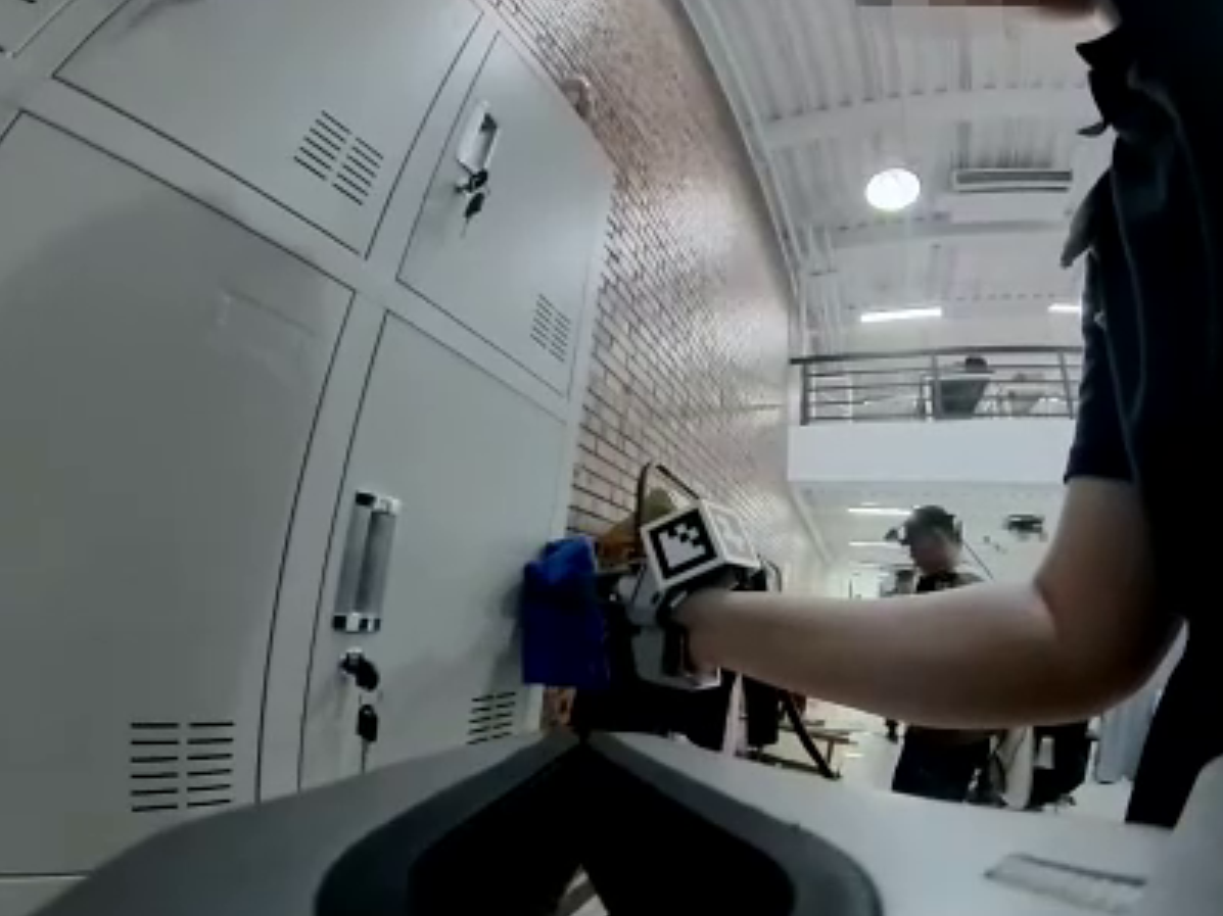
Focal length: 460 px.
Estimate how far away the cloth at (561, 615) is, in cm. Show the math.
Actual size ≈ 15.8 cm
Edge pixels: (556, 541), (567, 687)
Size in the image = √((567 − 556)² + (687 − 541)²) = 146 px
Distance from the camera = focal length × actual size / size in the image = 460 × 15.8 / 146 = 49.8 cm
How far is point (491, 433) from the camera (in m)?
0.447
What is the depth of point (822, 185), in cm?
371.5
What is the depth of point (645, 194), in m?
1.799
